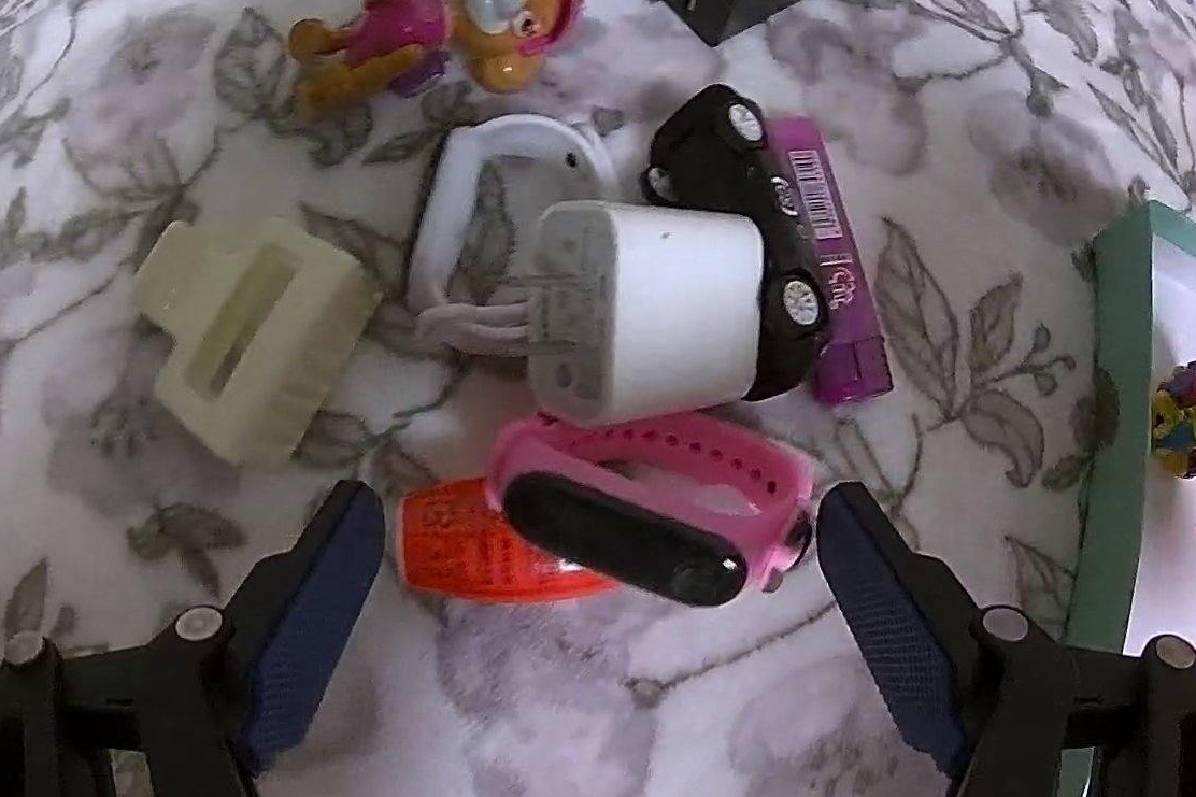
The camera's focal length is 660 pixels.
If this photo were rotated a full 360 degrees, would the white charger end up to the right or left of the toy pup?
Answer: right
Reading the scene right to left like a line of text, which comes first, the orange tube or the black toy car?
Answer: the black toy car
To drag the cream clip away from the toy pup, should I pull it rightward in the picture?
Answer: no
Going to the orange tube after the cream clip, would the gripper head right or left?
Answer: right
